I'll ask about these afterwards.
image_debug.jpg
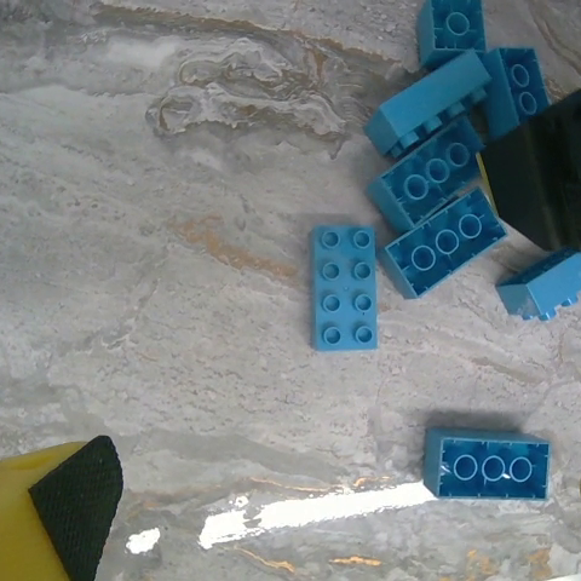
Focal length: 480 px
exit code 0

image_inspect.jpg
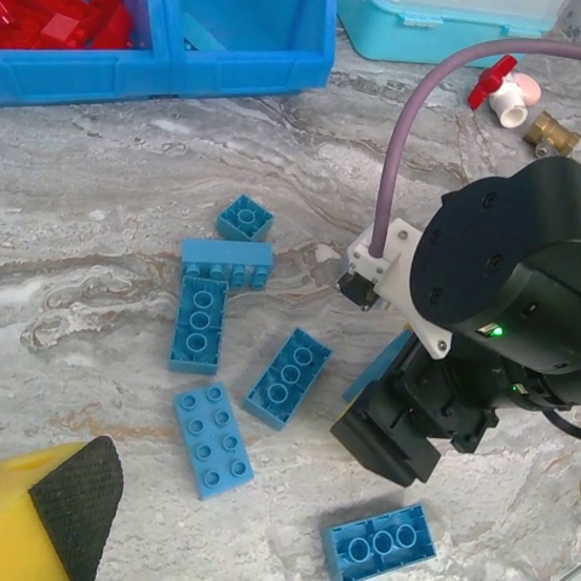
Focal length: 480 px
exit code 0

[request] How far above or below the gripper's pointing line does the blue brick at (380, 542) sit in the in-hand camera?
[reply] 7.7 inches down
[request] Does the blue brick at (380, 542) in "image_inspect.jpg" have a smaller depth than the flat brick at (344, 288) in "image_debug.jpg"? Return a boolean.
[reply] false
